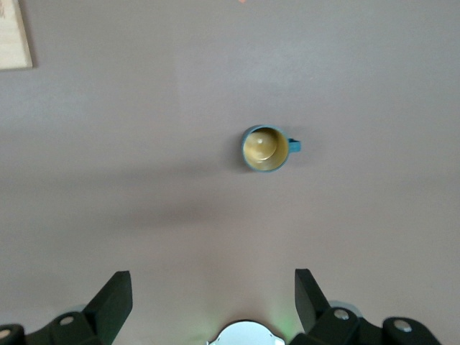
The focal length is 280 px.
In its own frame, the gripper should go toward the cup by 3 inches right and 3 inches up.
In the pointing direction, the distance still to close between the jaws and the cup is 16 inches.
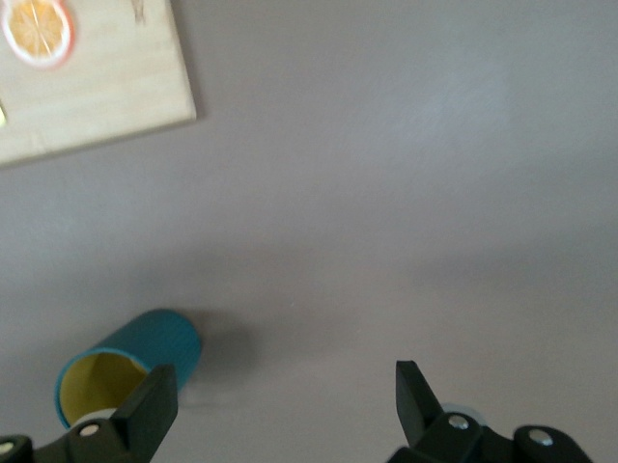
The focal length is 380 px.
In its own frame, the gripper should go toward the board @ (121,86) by 6 inches left and 7 inches up.
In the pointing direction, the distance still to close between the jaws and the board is 7 inches.
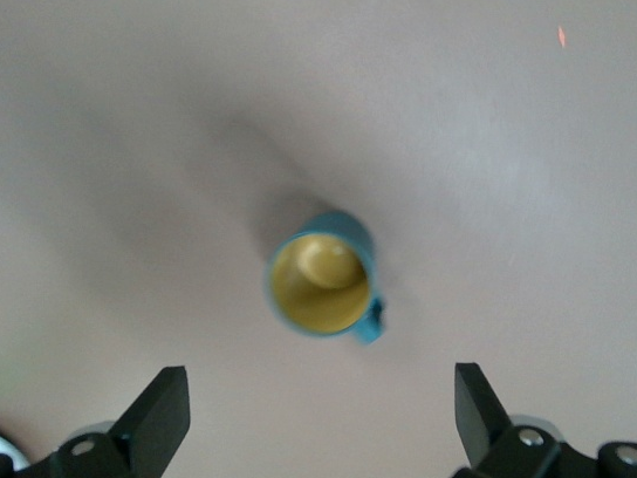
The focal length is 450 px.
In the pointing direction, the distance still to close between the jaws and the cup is 10 inches.
